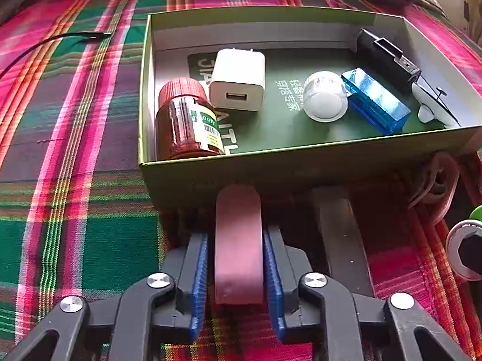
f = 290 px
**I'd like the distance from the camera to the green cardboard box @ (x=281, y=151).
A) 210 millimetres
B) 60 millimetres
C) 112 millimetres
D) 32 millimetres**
C

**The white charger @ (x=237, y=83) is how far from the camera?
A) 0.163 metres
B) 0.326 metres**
A

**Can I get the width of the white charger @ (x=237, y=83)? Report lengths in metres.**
0.031 metres

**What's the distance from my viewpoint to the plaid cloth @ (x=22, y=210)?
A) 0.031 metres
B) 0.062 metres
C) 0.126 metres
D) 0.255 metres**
C

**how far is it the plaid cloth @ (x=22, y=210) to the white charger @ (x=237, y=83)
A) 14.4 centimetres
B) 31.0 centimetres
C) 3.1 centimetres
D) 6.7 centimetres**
A

